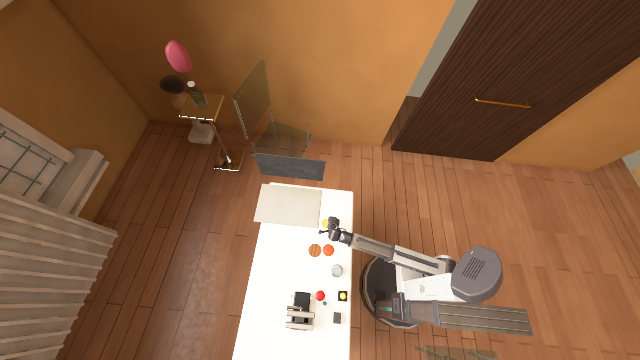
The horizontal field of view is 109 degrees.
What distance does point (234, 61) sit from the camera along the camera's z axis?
6.811 feet

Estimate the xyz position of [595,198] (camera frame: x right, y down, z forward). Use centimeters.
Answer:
(340.8, 22.9, 287.7)

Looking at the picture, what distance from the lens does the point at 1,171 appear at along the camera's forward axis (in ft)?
5.067

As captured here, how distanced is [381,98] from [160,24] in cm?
197.1

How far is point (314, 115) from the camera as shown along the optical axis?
2.589 metres

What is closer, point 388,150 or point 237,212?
point 237,212

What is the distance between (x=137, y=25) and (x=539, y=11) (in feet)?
9.560

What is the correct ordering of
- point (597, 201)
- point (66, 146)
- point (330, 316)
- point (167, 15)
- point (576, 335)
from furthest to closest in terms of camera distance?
point (597, 201) > point (576, 335) > point (66, 146) > point (167, 15) > point (330, 316)

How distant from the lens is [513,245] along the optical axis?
251.8 cm

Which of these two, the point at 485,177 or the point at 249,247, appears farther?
the point at 485,177

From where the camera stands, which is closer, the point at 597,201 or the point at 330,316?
the point at 330,316

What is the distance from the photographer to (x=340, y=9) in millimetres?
1634

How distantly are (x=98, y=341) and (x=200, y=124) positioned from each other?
7.042ft

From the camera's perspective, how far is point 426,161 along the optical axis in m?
2.942

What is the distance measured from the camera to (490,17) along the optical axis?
5.135 ft

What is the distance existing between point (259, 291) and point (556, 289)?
2.926m

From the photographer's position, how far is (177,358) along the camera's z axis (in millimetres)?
1870

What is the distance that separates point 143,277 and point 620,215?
207.70 inches

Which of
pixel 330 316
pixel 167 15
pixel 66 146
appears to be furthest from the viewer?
pixel 66 146

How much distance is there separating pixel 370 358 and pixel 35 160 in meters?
3.036

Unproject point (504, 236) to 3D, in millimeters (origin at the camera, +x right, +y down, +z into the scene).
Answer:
(2029, 621, 2558)

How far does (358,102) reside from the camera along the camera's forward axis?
2367 millimetres

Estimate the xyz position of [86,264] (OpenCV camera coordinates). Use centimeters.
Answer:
(-179.1, 64.8, 178.5)
